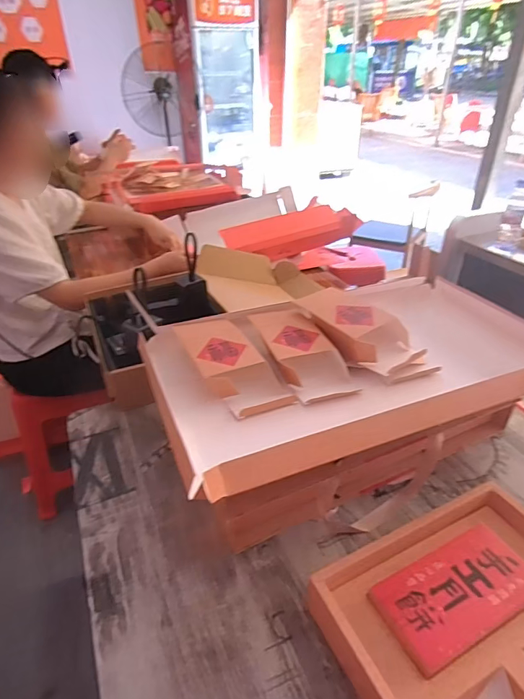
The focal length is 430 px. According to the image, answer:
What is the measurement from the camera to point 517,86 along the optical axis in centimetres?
208.3

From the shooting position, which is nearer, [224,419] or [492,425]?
[224,419]

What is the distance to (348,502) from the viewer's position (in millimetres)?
594

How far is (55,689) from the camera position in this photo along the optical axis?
1005 millimetres

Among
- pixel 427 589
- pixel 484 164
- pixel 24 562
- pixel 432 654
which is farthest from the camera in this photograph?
pixel 484 164

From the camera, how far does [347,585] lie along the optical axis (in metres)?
0.453

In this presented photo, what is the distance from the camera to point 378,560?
47.8 centimetres

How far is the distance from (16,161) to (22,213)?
124 mm

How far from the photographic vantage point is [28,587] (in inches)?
50.09

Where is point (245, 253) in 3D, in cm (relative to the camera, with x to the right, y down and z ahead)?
(-4.7, -26.5, 118.3)

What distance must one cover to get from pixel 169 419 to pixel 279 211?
1.288 meters

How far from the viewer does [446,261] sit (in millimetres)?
1344

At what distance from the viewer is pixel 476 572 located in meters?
0.461

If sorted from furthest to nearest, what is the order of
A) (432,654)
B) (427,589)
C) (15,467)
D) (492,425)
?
1. (15,467)
2. (492,425)
3. (427,589)
4. (432,654)

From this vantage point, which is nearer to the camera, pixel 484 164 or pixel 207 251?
pixel 207 251

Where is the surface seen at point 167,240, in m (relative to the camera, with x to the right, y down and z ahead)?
(-0.290, -0.337, 1.324)

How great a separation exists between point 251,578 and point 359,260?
1.892 metres

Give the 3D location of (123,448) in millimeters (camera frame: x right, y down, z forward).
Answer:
(-223, 159, 690)

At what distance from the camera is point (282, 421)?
53.1 cm

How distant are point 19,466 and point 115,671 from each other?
138.1 centimetres

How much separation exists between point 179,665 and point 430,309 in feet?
2.142

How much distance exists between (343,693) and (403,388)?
341 mm

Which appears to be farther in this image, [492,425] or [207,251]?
[207,251]
